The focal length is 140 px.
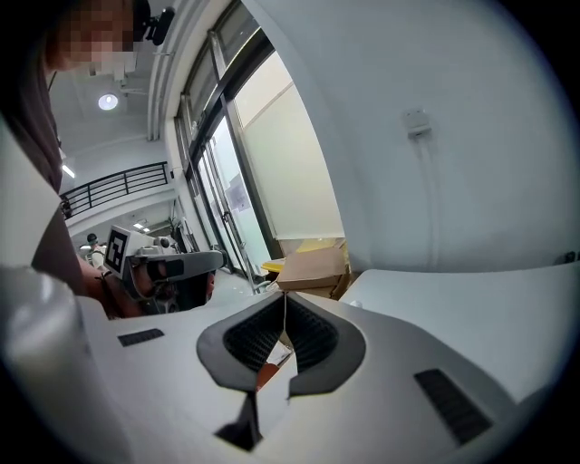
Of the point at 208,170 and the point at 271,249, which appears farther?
the point at 208,170

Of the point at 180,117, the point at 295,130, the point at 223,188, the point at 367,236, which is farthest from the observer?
the point at 180,117

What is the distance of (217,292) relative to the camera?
213.9cm

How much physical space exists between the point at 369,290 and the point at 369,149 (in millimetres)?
510

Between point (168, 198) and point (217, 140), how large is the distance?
3016mm

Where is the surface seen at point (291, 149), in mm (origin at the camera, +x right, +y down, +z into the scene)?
(40, -622, 1000)

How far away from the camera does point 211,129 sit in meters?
1.59

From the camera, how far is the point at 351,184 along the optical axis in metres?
0.51

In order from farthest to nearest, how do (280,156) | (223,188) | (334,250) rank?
1. (223,188)
2. (280,156)
3. (334,250)

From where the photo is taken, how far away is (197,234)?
3.21 metres

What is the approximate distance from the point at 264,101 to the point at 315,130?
948 mm

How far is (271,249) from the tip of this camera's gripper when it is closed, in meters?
1.43

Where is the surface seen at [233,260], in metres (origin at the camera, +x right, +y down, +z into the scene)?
(-1.067, 0.672, 2.614)

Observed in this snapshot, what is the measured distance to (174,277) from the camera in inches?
5.42

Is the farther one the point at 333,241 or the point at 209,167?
the point at 209,167

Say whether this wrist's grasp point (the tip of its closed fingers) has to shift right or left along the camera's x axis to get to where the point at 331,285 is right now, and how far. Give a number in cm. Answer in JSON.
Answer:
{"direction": "right", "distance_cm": 18.5}

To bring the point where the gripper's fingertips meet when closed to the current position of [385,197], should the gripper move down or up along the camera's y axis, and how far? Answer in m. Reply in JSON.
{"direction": "up", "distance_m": 0.167}

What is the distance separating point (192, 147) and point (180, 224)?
1949mm

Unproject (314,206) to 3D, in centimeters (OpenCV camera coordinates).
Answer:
(22.5, -16.6, 105.4)

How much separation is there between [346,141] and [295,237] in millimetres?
975

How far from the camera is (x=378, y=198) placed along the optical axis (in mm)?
465

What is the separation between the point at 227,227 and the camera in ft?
6.91

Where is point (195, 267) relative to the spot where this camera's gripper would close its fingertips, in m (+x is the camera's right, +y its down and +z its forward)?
(-0.107, -0.002, 0.043)

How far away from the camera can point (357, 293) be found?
1.374 ft

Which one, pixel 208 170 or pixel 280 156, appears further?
pixel 208 170

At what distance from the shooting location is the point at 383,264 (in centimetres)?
51.7

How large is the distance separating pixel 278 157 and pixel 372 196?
89.5 cm
